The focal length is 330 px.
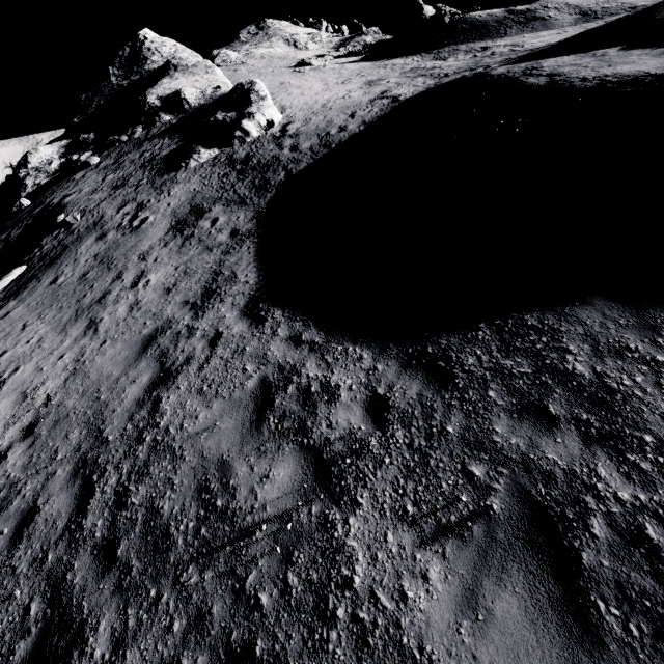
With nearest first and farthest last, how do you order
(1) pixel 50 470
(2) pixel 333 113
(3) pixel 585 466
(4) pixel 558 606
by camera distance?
1. (4) pixel 558 606
2. (3) pixel 585 466
3. (1) pixel 50 470
4. (2) pixel 333 113

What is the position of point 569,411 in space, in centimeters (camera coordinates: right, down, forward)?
(278, 93, 389)

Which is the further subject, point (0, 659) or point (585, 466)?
point (0, 659)

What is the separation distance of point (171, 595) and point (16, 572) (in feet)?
8.91

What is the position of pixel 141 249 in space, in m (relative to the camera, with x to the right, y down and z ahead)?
(-7.22, -3.13, 12.59)

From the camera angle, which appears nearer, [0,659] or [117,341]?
[0,659]

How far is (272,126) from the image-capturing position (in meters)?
20.0

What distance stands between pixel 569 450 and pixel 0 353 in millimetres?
13559

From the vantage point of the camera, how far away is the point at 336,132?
16.6 meters

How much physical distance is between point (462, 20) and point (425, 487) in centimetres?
4654

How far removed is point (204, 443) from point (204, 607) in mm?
2084

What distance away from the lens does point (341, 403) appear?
16.6ft

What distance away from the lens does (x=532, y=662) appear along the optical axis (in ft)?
8.84

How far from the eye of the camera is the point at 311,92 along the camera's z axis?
24859 millimetres

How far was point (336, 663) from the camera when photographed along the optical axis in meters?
3.05

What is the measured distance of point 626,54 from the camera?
31.7ft

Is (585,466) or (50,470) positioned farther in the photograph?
(50,470)

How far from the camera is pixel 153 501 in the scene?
4.82 meters

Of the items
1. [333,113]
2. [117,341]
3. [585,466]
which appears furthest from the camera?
[333,113]

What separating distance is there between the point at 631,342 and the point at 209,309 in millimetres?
7976

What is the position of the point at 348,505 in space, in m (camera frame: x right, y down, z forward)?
(0.19, 2.07, 3.96)

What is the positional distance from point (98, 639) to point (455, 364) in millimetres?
5564

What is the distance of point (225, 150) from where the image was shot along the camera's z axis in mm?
19297
